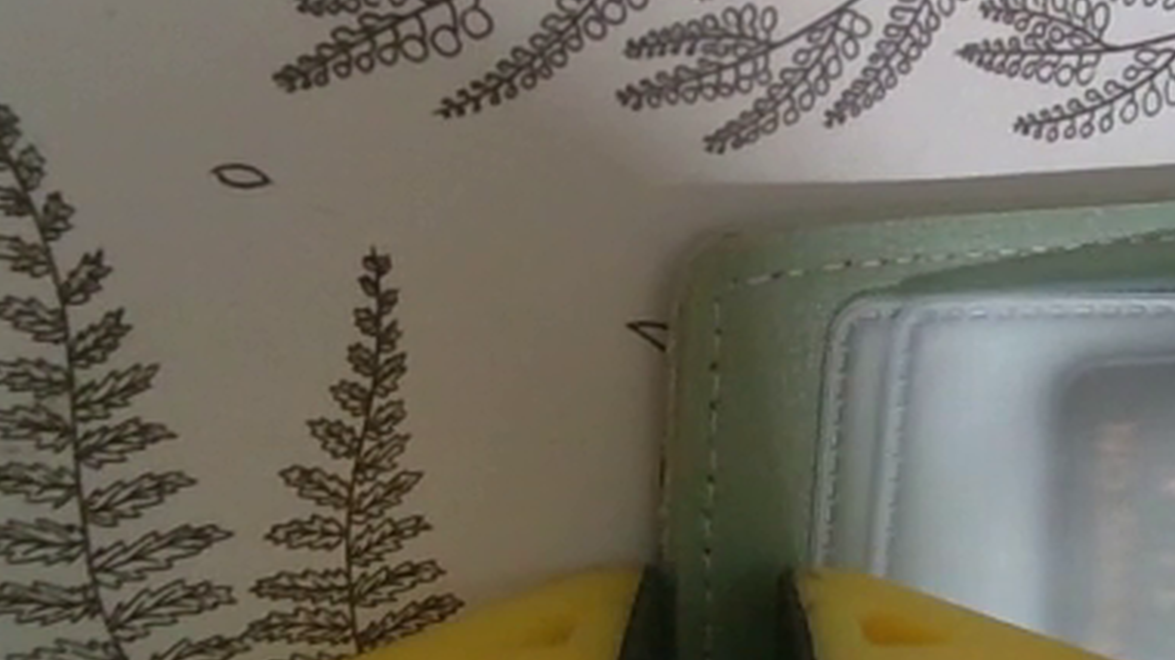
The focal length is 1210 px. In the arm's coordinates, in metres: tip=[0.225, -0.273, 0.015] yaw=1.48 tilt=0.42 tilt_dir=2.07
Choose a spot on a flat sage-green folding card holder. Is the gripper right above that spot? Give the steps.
Flat sage-green folding card holder: pixel (738, 365)
Going straight down, the gripper lands at: (721, 620)
Gap right in the picture ≈ 0.001 m
Gap up in the picture ≈ 0.021 m
Picture right, in the arm's axes = (cos(yaw), sin(yaw)) = (cos(1.48), sin(1.48)) = (0.091, 0.996)
Picture up, in the arm's axes = (-sin(yaw), cos(yaw)) = (-0.996, 0.091)
Move = gap right × picture right + gap up × picture up = 0.001 × (0.091, 0.996) + 0.021 × (-0.996, 0.091) = (-0.021, 0.003) m
New position = tip + move = (0.225, -0.273) + (-0.021, 0.003) = (0.204, -0.270) m
Distance to move = √((-0.021)² + 0.003²) = 0.021 m
Lined up (within 0.02 m)? 0.021 ≥ 0.02, so no
